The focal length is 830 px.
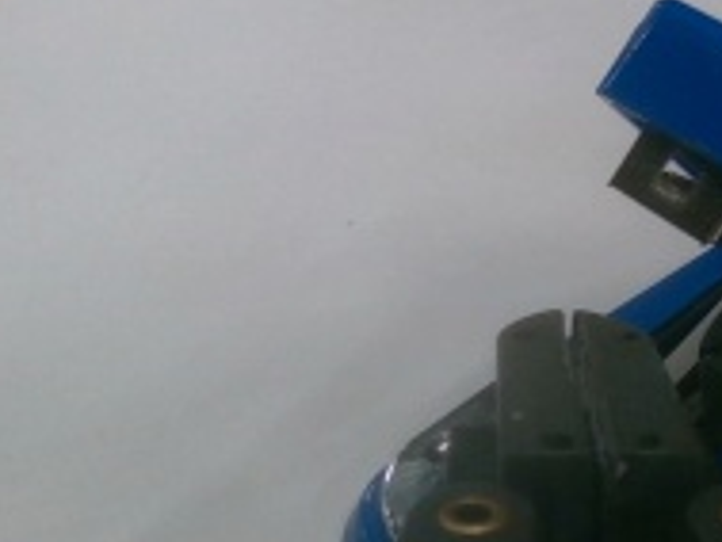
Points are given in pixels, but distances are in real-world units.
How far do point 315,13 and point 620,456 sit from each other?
248mm

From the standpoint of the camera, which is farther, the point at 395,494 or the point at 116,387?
the point at 116,387

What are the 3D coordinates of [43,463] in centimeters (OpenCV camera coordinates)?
(-5.4, 3.4, 15.1)

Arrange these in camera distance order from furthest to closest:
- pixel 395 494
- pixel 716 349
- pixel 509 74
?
1. pixel 509 74
2. pixel 395 494
3. pixel 716 349

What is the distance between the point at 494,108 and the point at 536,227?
5.6 centimetres

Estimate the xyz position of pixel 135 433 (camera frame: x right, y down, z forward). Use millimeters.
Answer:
(-40, 30, 157)

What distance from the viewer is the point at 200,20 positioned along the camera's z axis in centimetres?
27.3

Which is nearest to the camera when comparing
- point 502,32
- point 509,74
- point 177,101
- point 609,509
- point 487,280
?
point 609,509

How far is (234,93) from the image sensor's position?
0.24 metres

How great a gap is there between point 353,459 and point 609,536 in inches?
3.79

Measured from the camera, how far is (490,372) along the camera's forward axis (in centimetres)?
17.3

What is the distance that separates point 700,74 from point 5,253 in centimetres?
15.0

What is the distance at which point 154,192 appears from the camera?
0.21m

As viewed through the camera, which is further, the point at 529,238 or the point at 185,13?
the point at 185,13

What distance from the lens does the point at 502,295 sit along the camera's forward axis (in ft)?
0.63

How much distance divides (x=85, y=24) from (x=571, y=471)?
0.24 m

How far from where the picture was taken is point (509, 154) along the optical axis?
235 mm

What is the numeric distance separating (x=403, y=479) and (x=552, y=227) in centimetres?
10.2

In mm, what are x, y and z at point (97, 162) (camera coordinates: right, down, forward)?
(-62, -26, 215)

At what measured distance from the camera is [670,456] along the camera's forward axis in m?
0.06

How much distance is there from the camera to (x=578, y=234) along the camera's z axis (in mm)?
210

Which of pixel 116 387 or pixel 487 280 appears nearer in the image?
pixel 116 387

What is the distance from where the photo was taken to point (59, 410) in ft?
0.52
